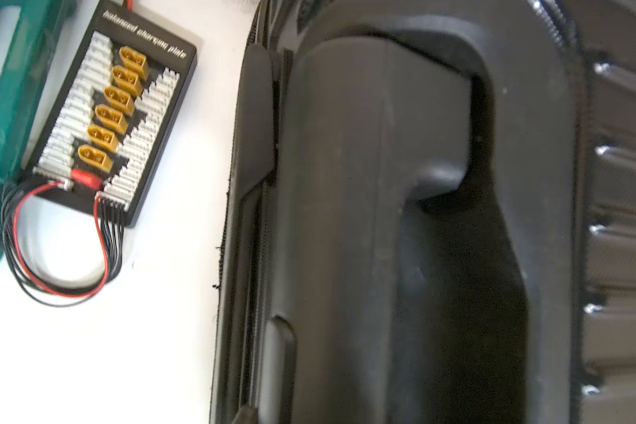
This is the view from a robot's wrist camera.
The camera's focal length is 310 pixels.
What length does the charging board have (cm)? Roughly is fine. Just the number. 13
Compute the depth of the charging board in camera coordinates. I need it in cm. Roughly is fine. Just the number. 21
